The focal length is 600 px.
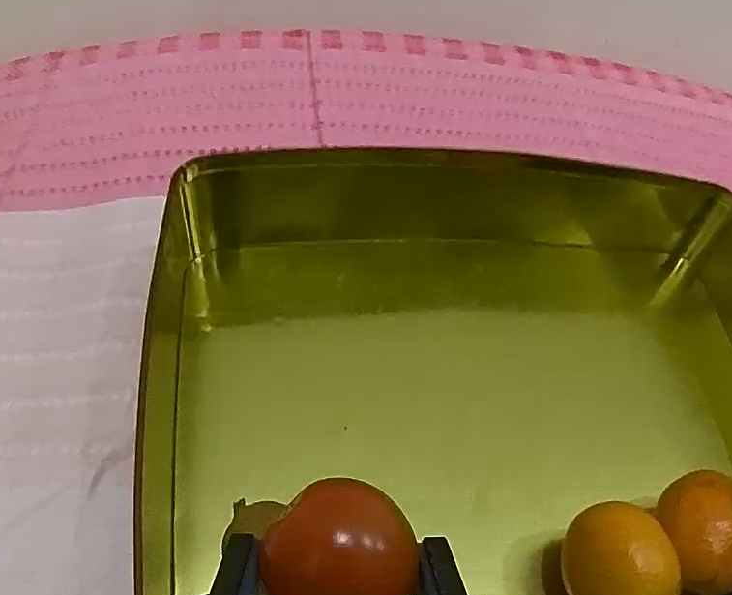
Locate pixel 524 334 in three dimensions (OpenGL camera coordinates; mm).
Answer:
(62, -13, -226)

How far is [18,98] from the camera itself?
0.30 m

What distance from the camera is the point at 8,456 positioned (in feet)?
0.56

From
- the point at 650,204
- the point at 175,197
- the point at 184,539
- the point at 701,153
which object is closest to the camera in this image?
the point at 184,539

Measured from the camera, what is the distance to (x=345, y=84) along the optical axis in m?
0.33

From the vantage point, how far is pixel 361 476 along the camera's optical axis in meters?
0.18

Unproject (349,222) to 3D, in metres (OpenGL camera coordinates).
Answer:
(-0.006, 0.030, -0.236)

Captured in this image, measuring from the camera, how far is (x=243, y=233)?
229 millimetres

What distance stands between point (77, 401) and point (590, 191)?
214 mm

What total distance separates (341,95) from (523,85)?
0.12 meters

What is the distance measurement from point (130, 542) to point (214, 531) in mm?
27

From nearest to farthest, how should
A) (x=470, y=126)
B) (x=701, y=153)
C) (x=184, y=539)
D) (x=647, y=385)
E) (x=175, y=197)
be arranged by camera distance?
(x=184, y=539)
(x=175, y=197)
(x=647, y=385)
(x=470, y=126)
(x=701, y=153)

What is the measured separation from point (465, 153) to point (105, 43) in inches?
10.50

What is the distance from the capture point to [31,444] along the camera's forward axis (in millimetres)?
176

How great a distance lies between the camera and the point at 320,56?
341mm

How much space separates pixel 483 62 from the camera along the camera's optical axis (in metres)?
0.36

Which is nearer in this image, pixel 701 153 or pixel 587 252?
pixel 587 252

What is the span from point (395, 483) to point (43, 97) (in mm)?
298

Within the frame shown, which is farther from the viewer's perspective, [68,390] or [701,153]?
[701,153]

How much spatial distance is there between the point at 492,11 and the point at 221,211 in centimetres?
25.6

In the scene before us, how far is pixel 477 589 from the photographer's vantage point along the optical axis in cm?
16.3

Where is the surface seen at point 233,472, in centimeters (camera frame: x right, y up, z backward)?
(-4.2, -5.5, -17.9)

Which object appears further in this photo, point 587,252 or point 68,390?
point 587,252
